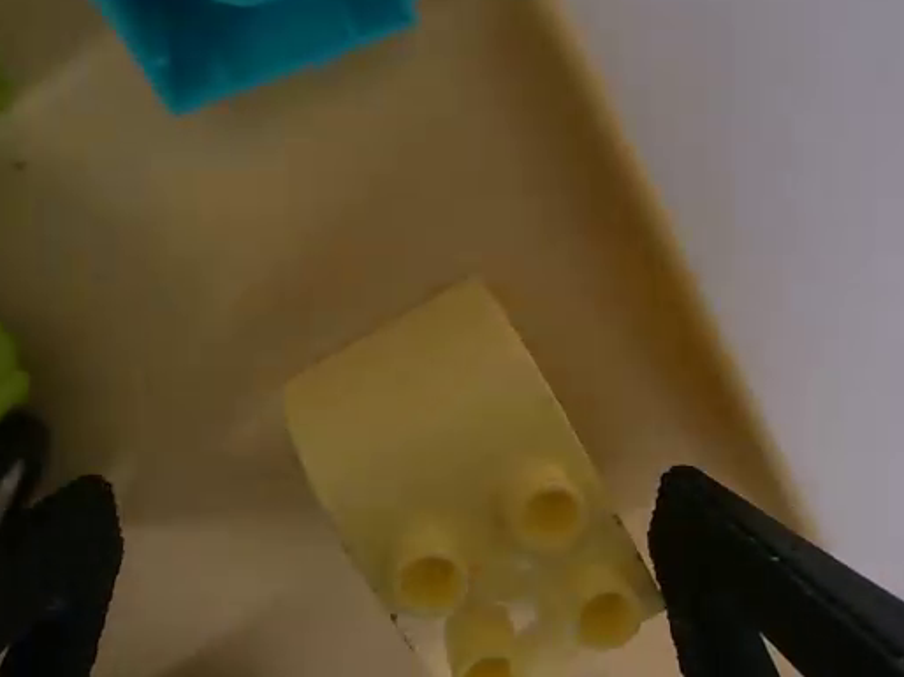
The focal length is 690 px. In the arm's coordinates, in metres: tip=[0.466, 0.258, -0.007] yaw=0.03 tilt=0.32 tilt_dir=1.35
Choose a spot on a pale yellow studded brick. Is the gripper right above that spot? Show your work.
Pale yellow studded brick: pixel (421, 407)
Spot straight below the gripper: (387, 510)
Gap right in the picture: about 0.004 m
Gap up in the picture: about 0.016 m
Picture right, in the arm's axes = (cos(yaw), sin(yaw)) = (cos(0.03), sin(0.03)) = (1.000, 0.030)
Picture up, in the arm's axes = (-sin(yaw), cos(yaw)) = (-0.030, 1.000)
Move = gap right * picture right + gap up * picture up = 0.004 * (1.000, 0.030) + 0.016 * (-0.030, 1.000) = (0.004, 0.016) m
Goal = tip + move = (0.466, 0.258) + (0.004, 0.016) = (0.470, 0.274) m
Distance to move = sqrt(0.004^2 + 0.016^2) = 0.016 m
Lined up (within 0.02 m)? 0.016 < 0.02, so yes
